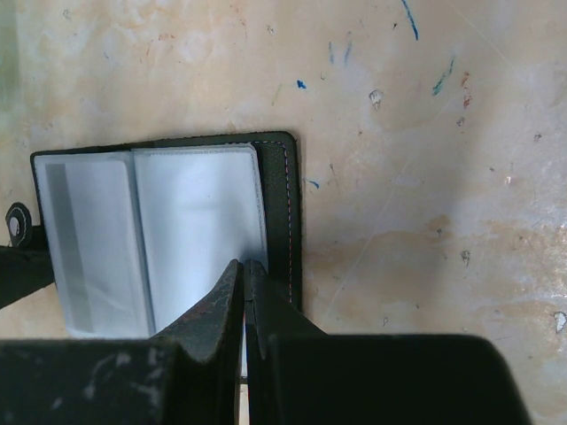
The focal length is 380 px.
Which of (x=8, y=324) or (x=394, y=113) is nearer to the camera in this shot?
(x=394, y=113)

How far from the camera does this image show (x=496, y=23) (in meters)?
0.106

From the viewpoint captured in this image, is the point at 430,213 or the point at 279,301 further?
the point at 430,213

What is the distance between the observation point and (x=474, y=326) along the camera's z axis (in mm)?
125

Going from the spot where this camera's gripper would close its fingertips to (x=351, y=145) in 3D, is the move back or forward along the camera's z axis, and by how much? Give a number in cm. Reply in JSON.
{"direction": "back", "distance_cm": 1.9}

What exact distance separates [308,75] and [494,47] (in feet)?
0.176

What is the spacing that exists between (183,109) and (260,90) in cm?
3.6

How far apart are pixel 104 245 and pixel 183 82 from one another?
85 millimetres

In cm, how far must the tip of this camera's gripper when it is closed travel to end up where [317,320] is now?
3.4

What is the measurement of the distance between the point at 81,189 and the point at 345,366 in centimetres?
17.4

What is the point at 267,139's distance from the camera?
13.7 centimetres

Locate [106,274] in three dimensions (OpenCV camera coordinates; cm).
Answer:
(-8.6, 3.0, 18.0)

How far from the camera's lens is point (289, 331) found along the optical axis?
3.19 inches

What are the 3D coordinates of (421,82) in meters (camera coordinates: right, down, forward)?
(0.041, -0.038, 0.116)

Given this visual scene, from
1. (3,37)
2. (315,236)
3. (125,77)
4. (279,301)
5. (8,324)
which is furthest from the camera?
(8,324)

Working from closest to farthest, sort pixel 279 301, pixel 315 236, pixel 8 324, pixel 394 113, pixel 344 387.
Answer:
pixel 344 387 → pixel 279 301 → pixel 394 113 → pixel 315 236 → pixel 8 324

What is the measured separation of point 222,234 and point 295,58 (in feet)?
0.229

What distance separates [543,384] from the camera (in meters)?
0.120

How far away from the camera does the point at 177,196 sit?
0.155 meters

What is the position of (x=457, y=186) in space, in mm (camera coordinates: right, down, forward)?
(52, -8, 118)

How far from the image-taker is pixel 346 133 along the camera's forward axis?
128 millimetres

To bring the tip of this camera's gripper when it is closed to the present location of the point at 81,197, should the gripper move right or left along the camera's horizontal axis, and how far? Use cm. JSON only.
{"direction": "left", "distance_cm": 8.1}

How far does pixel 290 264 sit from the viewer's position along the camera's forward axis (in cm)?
14.4

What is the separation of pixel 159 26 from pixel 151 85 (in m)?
0.023

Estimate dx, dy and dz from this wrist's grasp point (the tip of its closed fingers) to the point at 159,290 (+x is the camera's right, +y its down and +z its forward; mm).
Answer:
(-42, 14, 21)

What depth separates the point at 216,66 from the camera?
14.4cm
